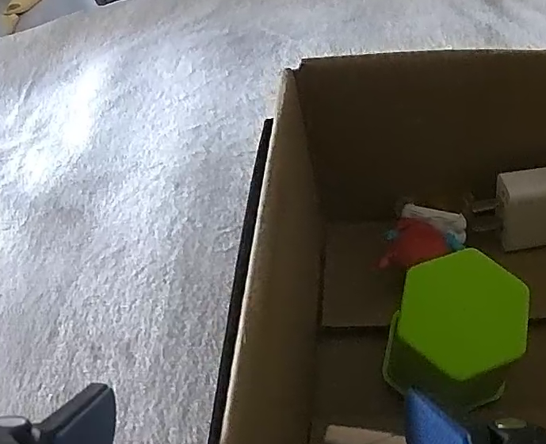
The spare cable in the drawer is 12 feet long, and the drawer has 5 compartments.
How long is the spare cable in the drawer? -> The spare cable is 12 feet long.
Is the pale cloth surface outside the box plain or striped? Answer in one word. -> Plain
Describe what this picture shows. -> An open cardboard box on a pale cloth holds a green hexagonal object, a small red item and a white plug, with parts of a gripper visible at the bottom edge.
Of the red toy at x=419, y=240 and the spot at x=414, y=323, which lies nearer to the camera? -> The spot at x=414, y=323
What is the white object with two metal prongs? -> It is a power adapter plug.
Along the optical axis, what's the offset from the green hexagonal block at x=459, y=327 to the spot at x=331, y=162, in millimeters? -> 84 millimetres
